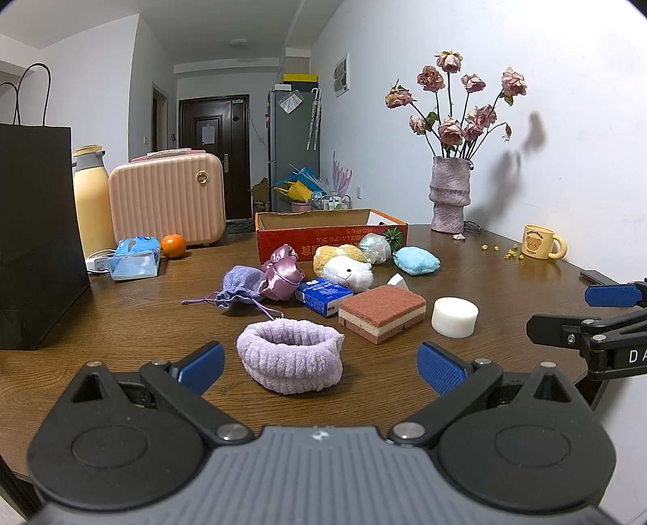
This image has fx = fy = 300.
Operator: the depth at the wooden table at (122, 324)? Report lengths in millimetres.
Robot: 365 millimetres.
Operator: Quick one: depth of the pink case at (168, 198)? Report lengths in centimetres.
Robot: 65.4 centimetres.
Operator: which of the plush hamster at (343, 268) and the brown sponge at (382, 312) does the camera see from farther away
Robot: The plush hamster.
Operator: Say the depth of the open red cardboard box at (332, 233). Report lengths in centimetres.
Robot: 60.9 centimetres.
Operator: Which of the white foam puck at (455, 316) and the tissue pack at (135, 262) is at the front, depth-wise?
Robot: The white foam puck.
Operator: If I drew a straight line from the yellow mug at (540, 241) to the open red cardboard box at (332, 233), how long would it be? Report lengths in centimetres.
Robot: 55.2 centimetres.
